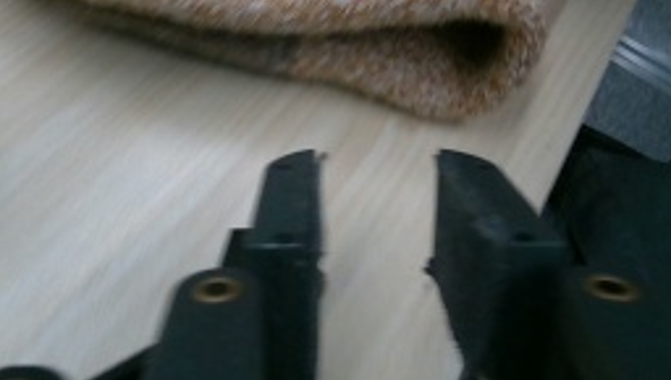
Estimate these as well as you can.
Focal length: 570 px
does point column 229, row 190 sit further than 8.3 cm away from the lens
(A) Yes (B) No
(A)
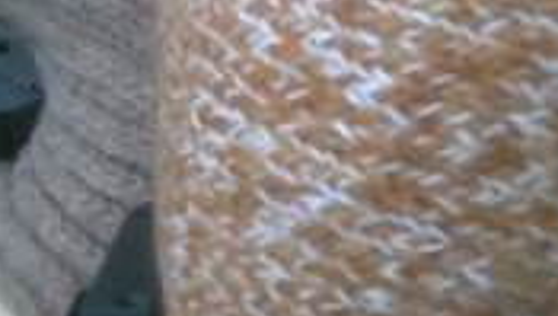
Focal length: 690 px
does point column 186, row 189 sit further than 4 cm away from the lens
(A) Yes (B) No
(A)
